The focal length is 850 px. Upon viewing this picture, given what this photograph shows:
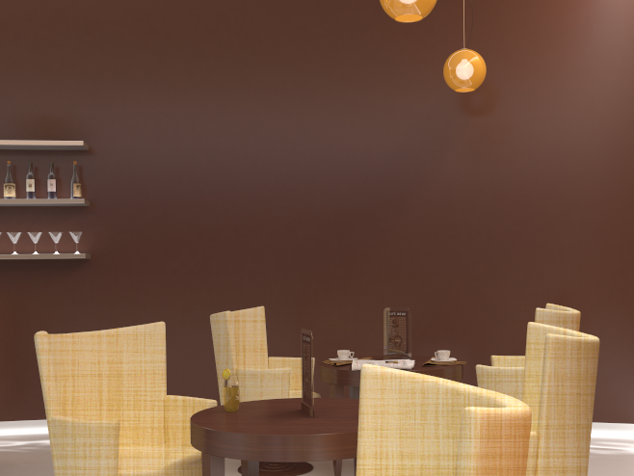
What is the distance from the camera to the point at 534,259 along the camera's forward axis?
6.39 m

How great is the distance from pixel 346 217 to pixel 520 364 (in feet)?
6.36

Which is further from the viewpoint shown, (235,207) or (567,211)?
(235,207)

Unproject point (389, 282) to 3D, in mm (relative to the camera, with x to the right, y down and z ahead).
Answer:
(570, 352, 6665)

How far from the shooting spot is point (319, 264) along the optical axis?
22.2 ft

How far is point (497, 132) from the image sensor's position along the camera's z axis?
256 inches

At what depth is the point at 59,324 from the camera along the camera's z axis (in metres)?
6.82

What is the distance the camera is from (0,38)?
685 cm

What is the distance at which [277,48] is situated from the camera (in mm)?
6894

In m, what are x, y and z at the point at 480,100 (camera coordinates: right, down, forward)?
(1.24, -1.04, 6.54)

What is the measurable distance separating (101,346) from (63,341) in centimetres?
22

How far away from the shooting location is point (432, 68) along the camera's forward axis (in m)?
6.65

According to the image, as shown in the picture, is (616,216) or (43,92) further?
(43,92)

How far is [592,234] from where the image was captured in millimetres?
6270

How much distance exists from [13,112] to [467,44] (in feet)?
11.7

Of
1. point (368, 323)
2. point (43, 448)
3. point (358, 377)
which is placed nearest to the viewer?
point (358, 377)

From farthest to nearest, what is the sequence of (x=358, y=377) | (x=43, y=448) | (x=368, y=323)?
(x=368, y=323) → (x=43, y=448) → (x=358, y=377)

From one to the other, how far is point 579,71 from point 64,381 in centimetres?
443

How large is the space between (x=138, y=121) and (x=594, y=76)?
11.6 ft

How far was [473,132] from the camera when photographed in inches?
258

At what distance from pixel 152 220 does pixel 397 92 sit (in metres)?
2.19

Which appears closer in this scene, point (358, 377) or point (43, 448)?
point (358, 377)

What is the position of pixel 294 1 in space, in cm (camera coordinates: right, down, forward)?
(-18, -187, 689)
